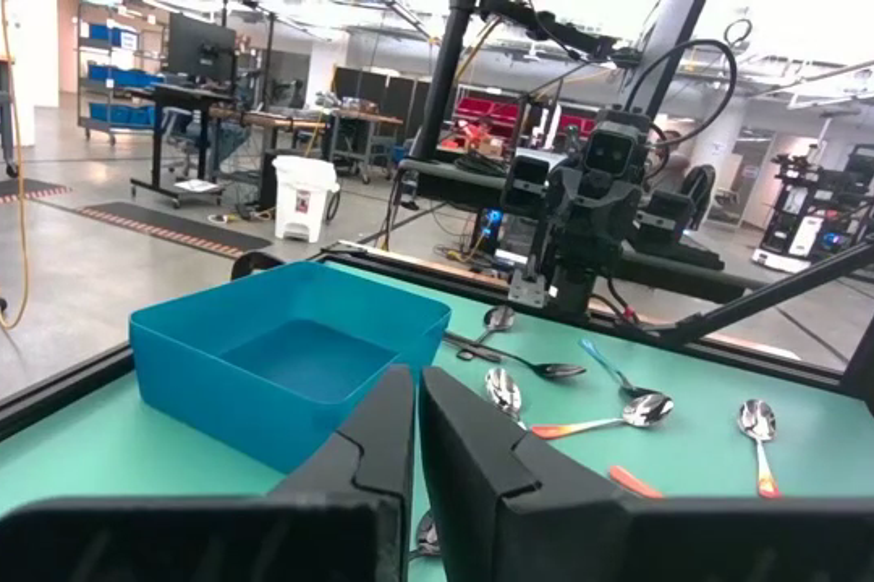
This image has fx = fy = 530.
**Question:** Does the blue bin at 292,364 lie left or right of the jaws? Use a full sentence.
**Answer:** Relative to my fingers, the blue bin at 292,364 is on my left.

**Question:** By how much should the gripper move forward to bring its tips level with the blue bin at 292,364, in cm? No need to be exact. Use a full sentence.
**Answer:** Depth-wise, along the approach, the blue bin at 292,364 lies in front of the fingers by 35 cm.

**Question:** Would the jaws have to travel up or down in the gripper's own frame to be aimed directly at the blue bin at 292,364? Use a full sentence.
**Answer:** To aim directly at the blue bin at 292,364, the end effector must shift, in its own frame, down.

